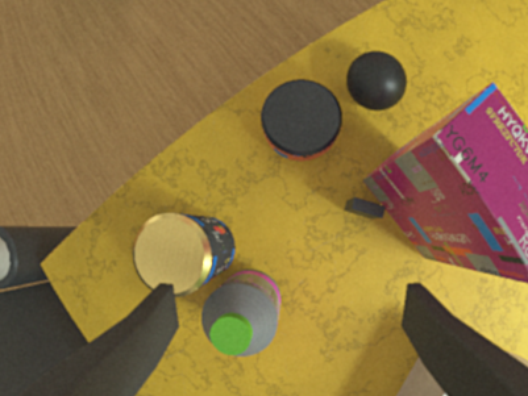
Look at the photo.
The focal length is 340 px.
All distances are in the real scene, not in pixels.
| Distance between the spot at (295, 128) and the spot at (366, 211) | 10.9 cm |
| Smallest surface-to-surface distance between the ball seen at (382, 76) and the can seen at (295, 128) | 1.6 cm |
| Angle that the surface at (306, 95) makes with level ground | 0 deg |
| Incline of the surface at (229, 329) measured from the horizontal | 0 deg |
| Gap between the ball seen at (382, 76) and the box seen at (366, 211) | 9.8 cm |
